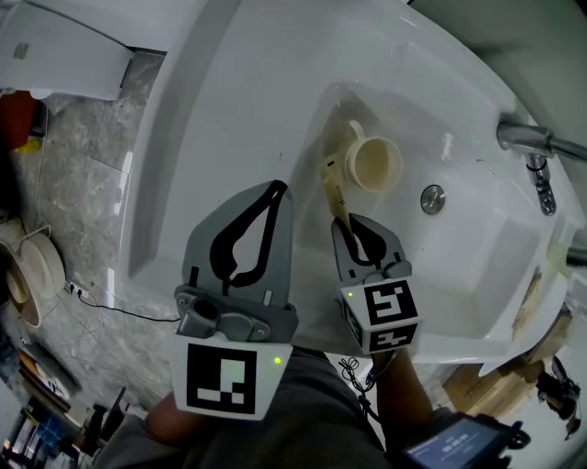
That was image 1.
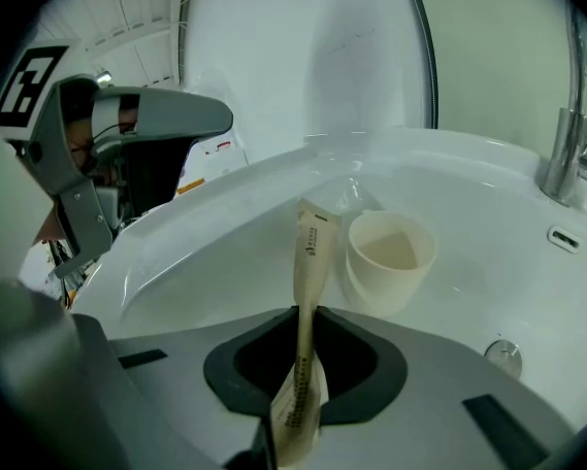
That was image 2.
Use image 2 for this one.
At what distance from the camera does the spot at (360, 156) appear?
roughly 28.1 centimeters
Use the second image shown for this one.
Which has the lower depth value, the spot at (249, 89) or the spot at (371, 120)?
the spot at (371, 120)
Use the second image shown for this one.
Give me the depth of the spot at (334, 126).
roughly 32.2 centimeters
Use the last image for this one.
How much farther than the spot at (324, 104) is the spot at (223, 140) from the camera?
roughly 58.3 centimeters
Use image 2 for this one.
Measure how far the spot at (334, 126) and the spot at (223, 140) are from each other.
roughly 87.5 centimeters
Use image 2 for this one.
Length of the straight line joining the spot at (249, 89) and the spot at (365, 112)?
roughly 58.6 centimeters
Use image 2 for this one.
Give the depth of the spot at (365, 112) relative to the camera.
roughly 24.3 centimeters
